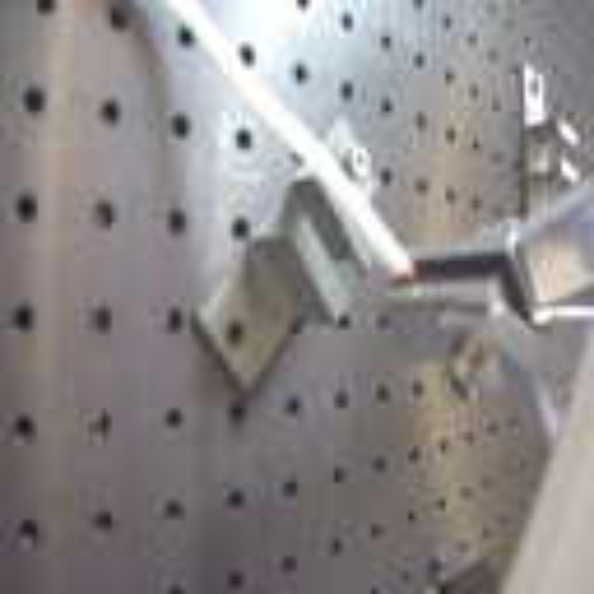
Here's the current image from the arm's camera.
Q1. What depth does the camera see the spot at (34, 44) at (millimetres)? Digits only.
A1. 128

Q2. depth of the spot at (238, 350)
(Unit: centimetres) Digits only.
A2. 17.2

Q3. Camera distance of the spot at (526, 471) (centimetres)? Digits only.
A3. 31.5

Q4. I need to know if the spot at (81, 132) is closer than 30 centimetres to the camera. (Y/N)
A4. Y.

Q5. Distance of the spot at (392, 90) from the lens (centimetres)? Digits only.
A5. 22.2

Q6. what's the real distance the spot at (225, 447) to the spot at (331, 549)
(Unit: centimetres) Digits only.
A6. 7.2

